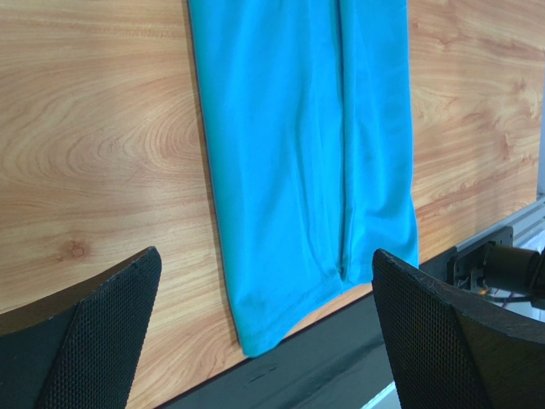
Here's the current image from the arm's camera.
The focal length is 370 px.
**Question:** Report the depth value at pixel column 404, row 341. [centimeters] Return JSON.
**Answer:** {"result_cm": 11.1}

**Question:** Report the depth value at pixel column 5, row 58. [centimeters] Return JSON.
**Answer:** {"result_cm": 16.9}

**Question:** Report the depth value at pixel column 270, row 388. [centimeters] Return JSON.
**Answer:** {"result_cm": 29.8}

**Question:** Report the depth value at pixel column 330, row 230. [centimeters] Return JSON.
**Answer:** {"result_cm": 32.2}

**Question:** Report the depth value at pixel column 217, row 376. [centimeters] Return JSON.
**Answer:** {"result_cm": 26.6}

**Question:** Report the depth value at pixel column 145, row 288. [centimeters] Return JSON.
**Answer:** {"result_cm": 12.7}

